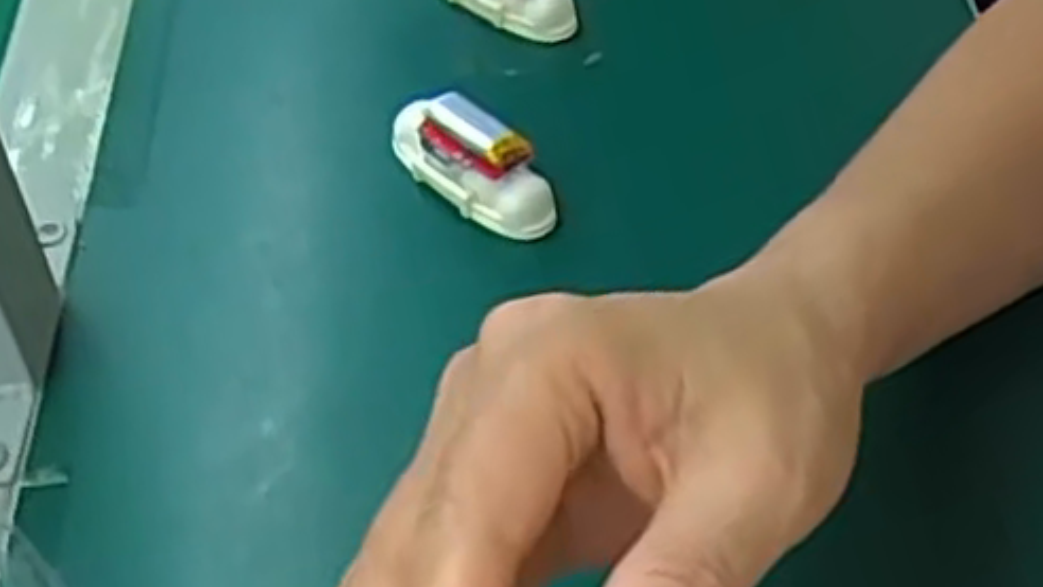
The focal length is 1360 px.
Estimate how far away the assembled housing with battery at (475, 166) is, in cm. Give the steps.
Endpoints: (396, 116), (557, 225)
True size: about 5.9 cm
Size in the image = sqrt((557 - 396)^2 + (225 - 116)^2) = 194 px
Depth = focal length * true size / size in the image = 1360 * 5.9 / 194 = 41.4 cm
